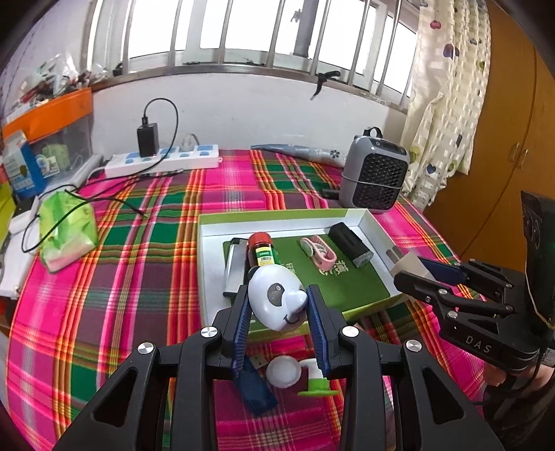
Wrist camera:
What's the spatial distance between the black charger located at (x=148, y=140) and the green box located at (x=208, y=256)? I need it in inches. About 11.6 in.
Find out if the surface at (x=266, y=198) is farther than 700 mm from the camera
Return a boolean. False
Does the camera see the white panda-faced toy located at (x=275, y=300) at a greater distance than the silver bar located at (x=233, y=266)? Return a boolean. False
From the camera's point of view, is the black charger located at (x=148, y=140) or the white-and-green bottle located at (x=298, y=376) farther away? The black charger.
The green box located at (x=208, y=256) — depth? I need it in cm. About 23.7 cm.
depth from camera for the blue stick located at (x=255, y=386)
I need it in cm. About 13.4 cm.
